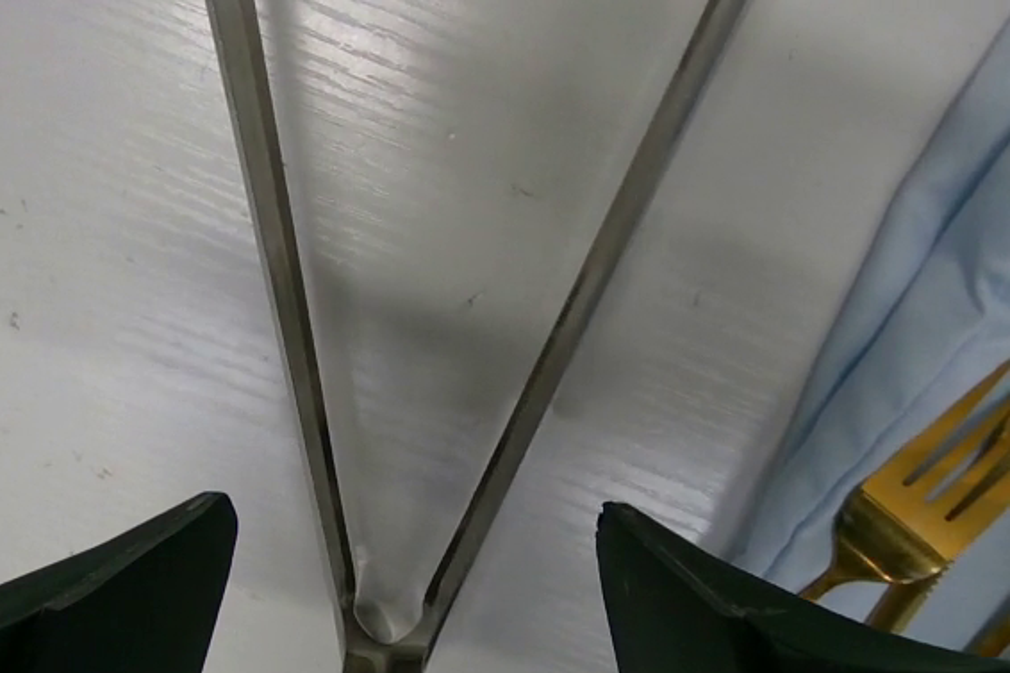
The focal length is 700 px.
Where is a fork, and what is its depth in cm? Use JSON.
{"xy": [916, 513], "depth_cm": 16.0}
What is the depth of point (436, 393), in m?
0.168
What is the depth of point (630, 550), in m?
0.123
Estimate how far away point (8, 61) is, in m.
0.142
